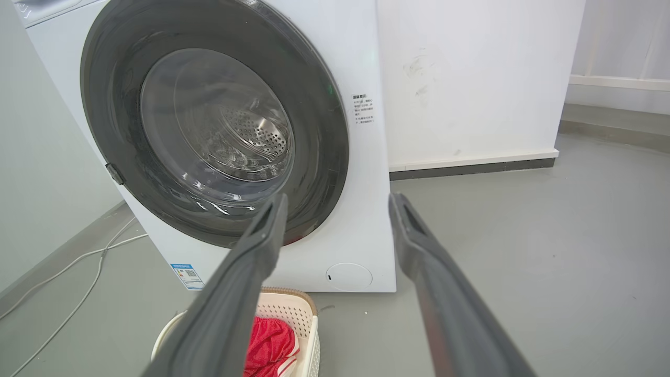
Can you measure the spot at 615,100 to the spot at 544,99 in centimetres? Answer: approx 70.1 centimeters
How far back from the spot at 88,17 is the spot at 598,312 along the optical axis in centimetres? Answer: Just about 14.6 centimeters.
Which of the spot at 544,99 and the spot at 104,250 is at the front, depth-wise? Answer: The spot at 544,99, it seems.
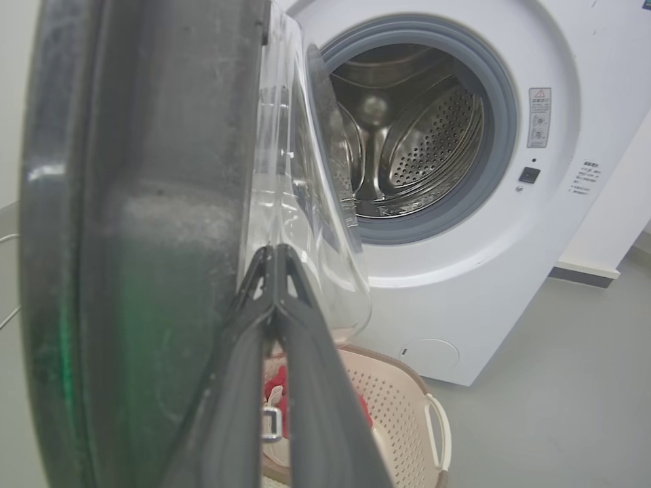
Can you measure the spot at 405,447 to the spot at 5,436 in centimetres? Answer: approx 67.1 centimeters
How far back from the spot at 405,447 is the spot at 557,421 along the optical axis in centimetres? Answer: Just about 19.6 centimeters.
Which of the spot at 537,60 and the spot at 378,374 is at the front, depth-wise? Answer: The spot at 537,60, it seems.
